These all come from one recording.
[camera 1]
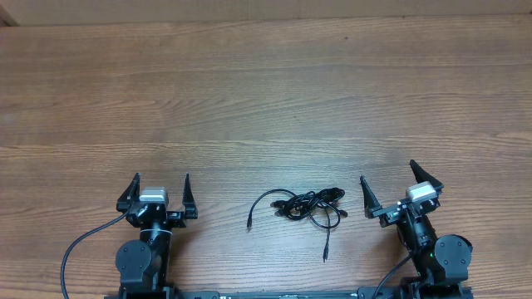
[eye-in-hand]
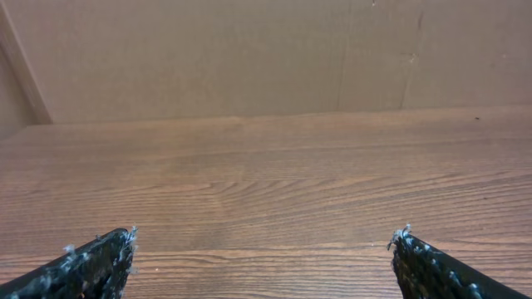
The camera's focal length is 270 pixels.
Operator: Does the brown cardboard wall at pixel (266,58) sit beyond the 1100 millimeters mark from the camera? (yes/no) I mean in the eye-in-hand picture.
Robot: no
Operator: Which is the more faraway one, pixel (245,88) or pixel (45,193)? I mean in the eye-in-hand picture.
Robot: pixel (245,88)
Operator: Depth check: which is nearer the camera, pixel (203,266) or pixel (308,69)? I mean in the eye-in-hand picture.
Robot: pixel (203,266)
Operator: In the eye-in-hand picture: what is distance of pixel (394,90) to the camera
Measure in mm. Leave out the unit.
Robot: 595
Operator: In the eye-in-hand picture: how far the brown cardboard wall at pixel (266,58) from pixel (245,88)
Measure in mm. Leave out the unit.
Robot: 79
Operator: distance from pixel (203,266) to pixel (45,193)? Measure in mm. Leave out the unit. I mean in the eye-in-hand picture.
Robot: 303
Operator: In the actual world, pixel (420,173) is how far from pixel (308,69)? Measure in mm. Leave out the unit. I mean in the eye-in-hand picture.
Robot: 299
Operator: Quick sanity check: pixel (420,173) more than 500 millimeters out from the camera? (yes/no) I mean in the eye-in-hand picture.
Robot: no
